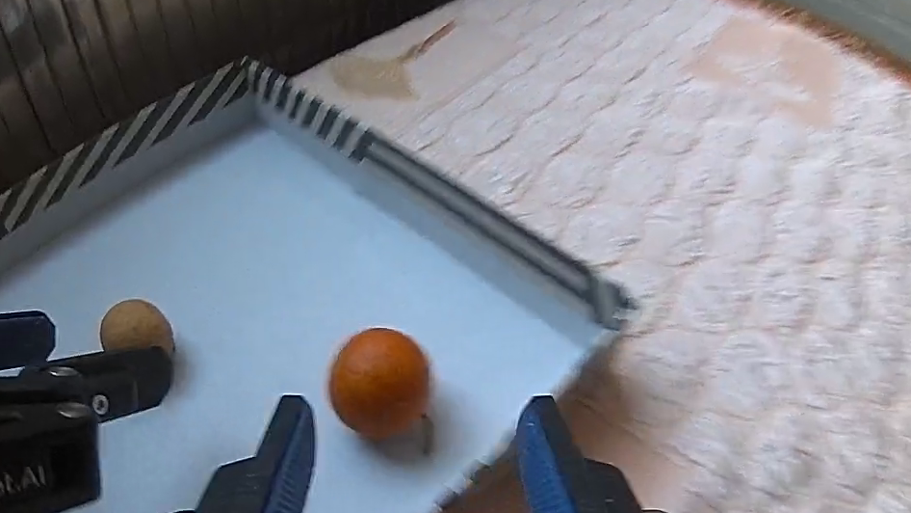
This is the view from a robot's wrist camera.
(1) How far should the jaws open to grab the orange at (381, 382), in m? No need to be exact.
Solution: About 0.03 metres.
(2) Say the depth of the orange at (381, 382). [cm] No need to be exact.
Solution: Looks like 16 centimetres.
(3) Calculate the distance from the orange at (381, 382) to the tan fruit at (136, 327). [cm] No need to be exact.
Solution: It's about 9 centimetres.
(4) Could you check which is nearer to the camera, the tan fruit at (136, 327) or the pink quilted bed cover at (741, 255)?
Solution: The tan fruit is nearer the lens.
